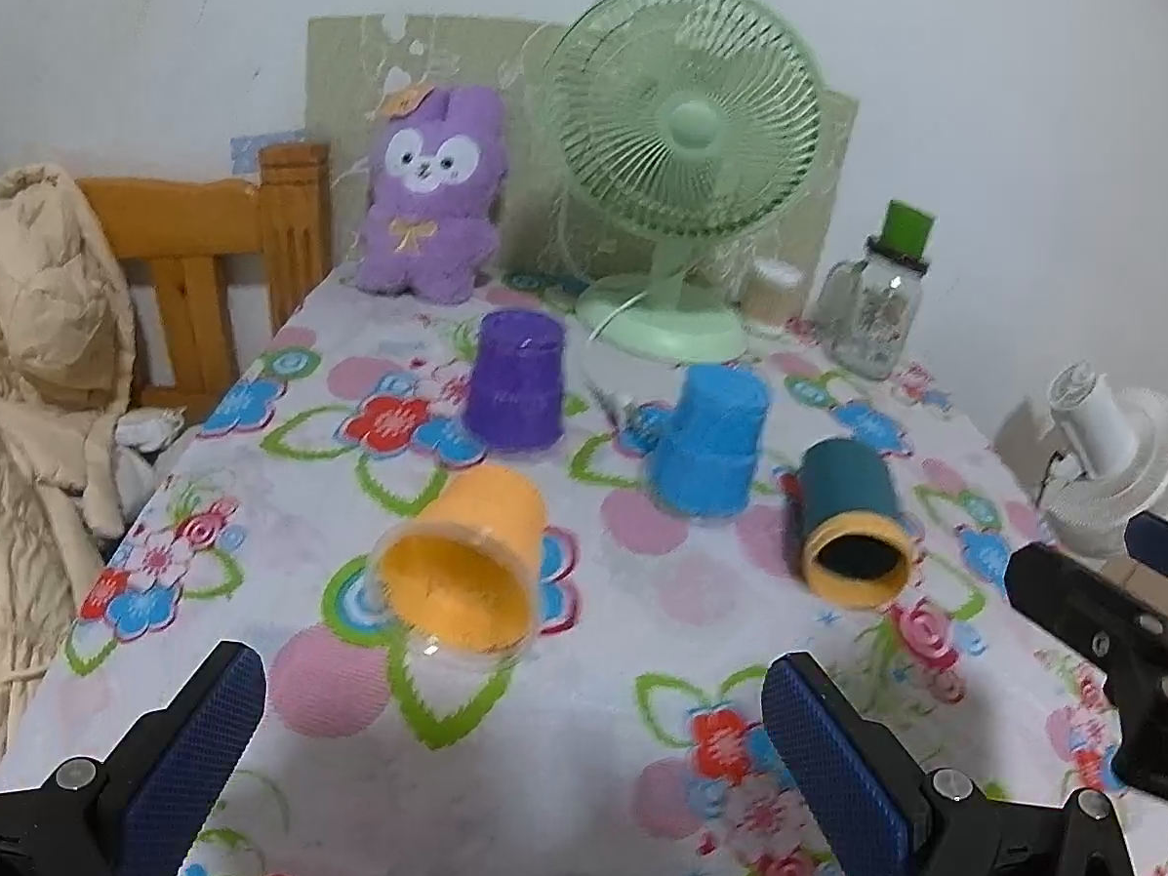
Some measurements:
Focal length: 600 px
Check which of the coat-draped wooden chair and the blue cup at <710, 441> is farther from the camera. Format: JSON
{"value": "coat-draped wooden chair"}

Would you say the purple plush toy or the green desk fan is farther from the camera? Format: JSON
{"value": "purple plush toy"}

narrower than 100 mm, the purple cup at <515, 380>? Format: JSON
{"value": true}

How much does the purple cup at <515, 380> measure along its longest side? (in millimetres) No need to be exact. Format: JSON
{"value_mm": 91}

Next, the distance between the green lid at <906, 228> and the coat-draped wooden chair at <16, 380>. (in millimetres) No need to be exact. Format: JSON
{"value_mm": 933}

Determine the length of the blue cup at <710, 441>. (in millimetres) No need to be exact. Format: JSON
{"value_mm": 93}

How far does the purple plush toy at <430, 195> sit from the green desk fan at <684, 166>? (in millimetres) No need to be exact. Format: JSON
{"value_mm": 239}

